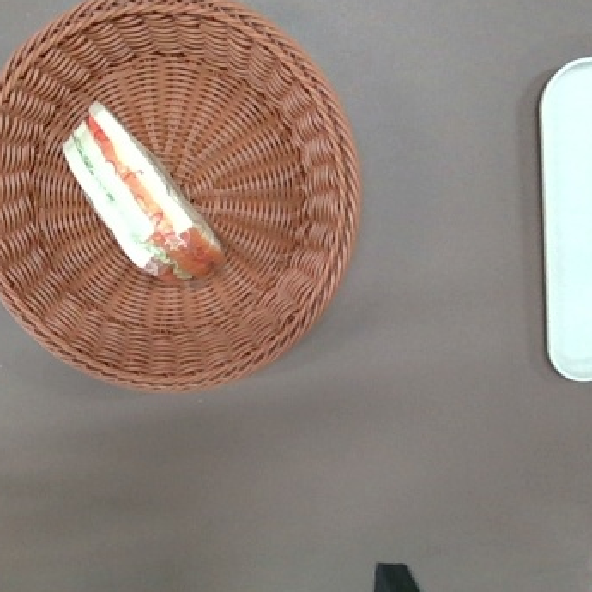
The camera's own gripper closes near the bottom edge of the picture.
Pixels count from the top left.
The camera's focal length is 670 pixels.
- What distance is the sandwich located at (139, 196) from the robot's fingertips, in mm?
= 331
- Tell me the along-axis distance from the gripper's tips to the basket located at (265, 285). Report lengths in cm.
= 40
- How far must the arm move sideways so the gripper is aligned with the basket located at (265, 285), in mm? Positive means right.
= 41
